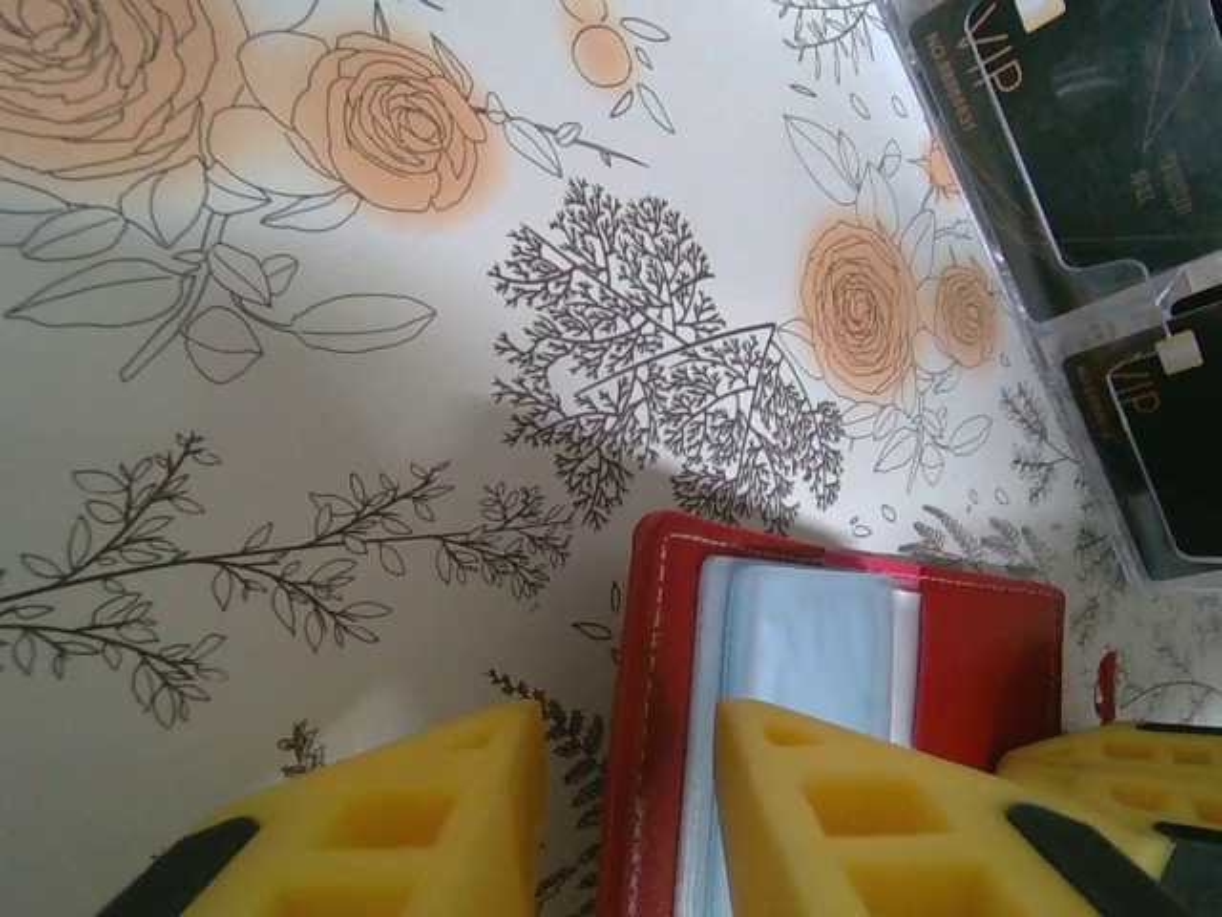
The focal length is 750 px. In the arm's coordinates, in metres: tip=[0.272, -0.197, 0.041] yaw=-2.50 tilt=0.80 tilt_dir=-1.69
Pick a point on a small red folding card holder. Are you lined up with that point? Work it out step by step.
Small red folding card holder: at (990, 631)
Where the gripper would land if it went straight down: (527, 694)
Error right in the image ≈ 0.122 m
Error up in the image ≈ -0.001 m
Image right, in the arm's axes = (cos(yaw), sin(yaw)) = (cos(-2.50), sin(-2.50)) = (-0.801, -0.598)
Image up, in the arm's axes = (-sin(yaw), cos(yaw)) = (0.598, -0.801)
Move = error right × image right + error up × image up = 0.122 × (-0.801, -0.598) + (-0.001) × (0.598, -0.801) = (-0.098, -0.072) m
Target = tip + move = (0.272, -0.197) + (-0.098, -0.072) = (0.174, -0.269) m
Length of the move = √((-0.098)² + (-0.072)²) = 0.122 m
Lined up (within 0.02 m)? 0.122 ≥ 0.02, so no
